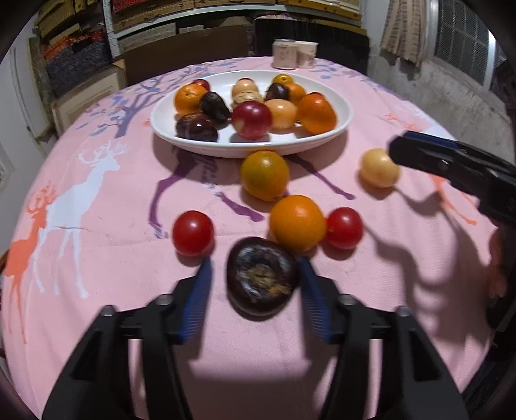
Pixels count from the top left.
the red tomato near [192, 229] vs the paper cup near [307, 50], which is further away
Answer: The paper cup
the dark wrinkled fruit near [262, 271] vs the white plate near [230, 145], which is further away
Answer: The white plate
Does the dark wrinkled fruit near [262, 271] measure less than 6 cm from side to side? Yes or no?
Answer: Yes
